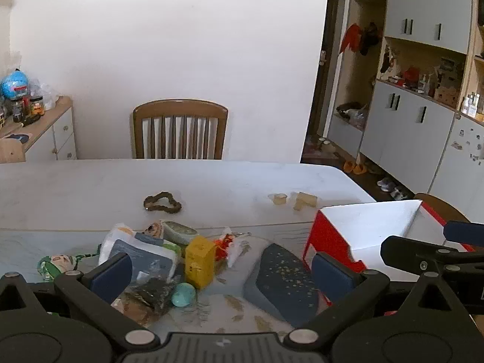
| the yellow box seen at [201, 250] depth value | 38.2cm. |
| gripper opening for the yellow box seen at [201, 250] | 4.2cm. |
